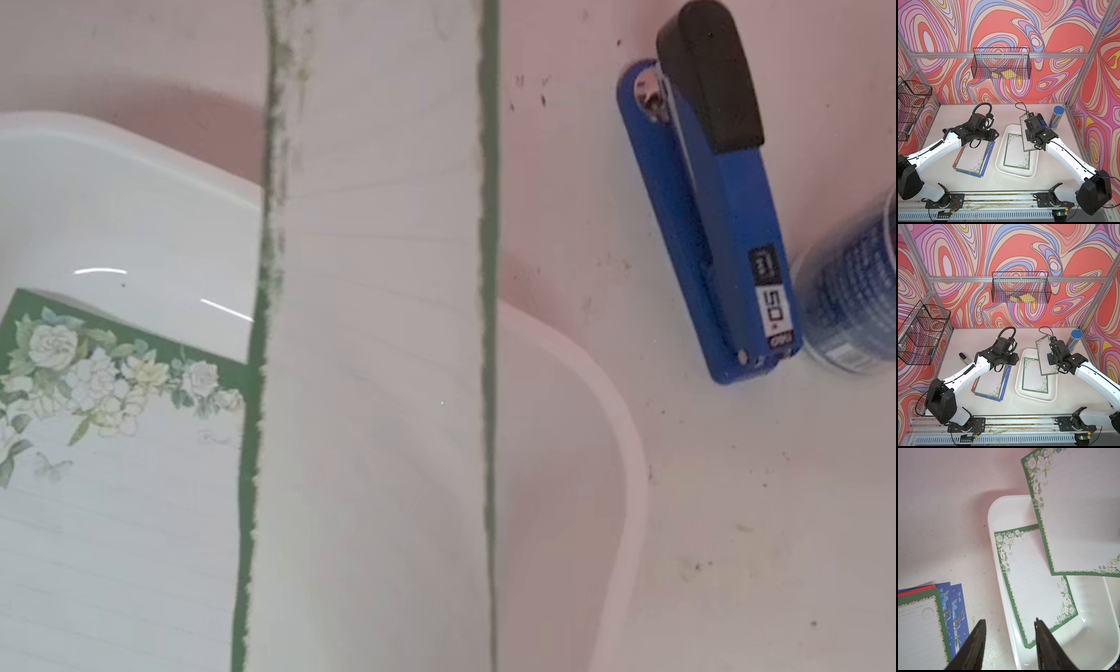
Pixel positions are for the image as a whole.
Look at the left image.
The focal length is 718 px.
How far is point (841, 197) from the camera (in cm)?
38.1
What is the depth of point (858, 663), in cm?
30.8
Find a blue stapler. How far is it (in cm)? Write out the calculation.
Pixel: (723, 197)
Edge pixels: (665, 23), (768, 371)
Apparent span = sqrt((768 - 665)**2 + (371 - 23)**2) = 363 px
True span ~ 15.3 cm
Depth = focal length * true span / apparent span = 718 * 15.3 / 363 = 30.3 cm
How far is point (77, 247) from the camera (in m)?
0.273
